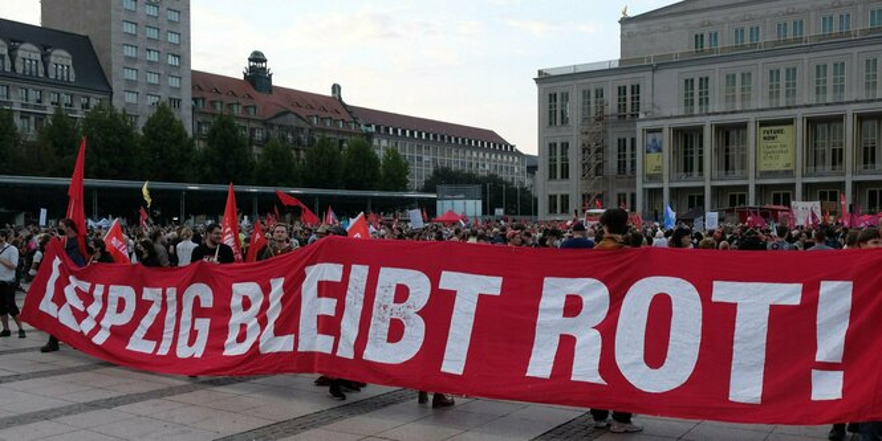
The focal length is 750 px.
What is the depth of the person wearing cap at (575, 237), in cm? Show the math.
Endpoints: (560, 245), (594, 245)
Physical span ≈ 36.1 cm
Apparent span = 594 - 560 = 34 px
Distance = focal length × physical span / apparent span = 750 × 36.1 / 34 = 796.3 cm
